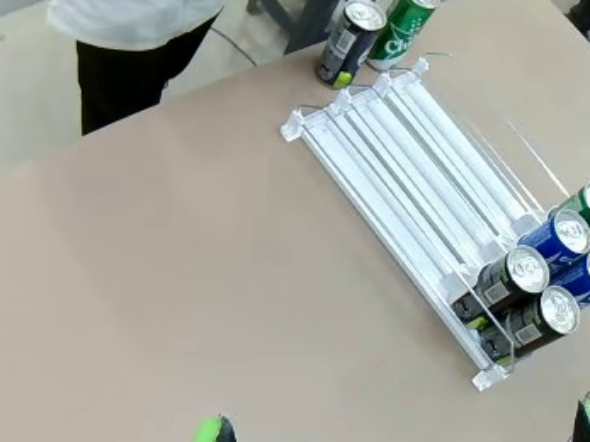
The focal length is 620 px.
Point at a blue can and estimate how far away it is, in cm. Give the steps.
Pixel: (561, 238)
Opposite edges: (543, 223), (578, 258)
Apparent size = sqrt((578 - 543)^2 + (258 - 223)^2) = 49 px
Physical size: about 5.3 cm
Distance = focal length * physical size / apparent size = 620 * 5.3 / 49 = 67.1 cm
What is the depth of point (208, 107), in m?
0.68
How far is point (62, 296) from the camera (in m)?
0.53
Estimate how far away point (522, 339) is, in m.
0.62
